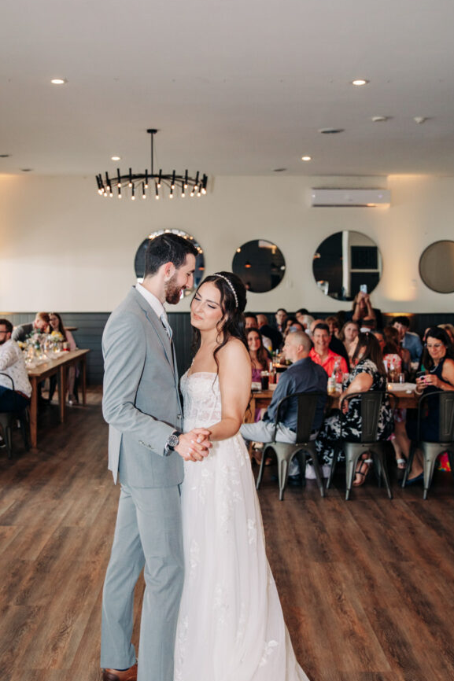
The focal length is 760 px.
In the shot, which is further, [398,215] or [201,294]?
[398,215]

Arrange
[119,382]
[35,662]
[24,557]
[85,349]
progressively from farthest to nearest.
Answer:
1. [85,349]
2. [24,557]
3. [35,662]
4. [119,382]

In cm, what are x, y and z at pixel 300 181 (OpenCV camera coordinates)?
(124, -268, 1280)

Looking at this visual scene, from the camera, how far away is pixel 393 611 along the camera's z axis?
387 centimetres

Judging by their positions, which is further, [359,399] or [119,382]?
[359,399]

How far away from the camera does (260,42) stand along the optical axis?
18.6 feet

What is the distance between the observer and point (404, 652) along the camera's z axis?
3.43m

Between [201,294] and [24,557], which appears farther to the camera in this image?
[24,557]

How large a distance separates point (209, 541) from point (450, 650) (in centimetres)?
142

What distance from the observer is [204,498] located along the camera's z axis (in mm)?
2815

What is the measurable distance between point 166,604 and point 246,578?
0.32 m

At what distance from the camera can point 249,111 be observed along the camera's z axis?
7.86 metres

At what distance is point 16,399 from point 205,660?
4.86 m

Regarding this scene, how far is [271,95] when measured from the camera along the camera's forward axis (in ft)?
23.7

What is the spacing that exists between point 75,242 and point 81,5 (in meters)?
8.05

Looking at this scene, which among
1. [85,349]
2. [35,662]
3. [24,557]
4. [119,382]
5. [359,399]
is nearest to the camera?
[119,382]

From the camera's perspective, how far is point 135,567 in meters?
2.92

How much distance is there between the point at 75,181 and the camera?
12637 mm

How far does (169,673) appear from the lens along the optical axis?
271cm

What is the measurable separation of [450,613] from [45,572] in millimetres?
2206

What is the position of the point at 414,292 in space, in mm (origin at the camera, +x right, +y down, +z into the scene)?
(3165, -819, 12965)

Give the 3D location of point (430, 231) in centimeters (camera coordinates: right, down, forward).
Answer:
(342, -184, 1294)

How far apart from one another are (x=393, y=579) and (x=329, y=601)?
1.69ft
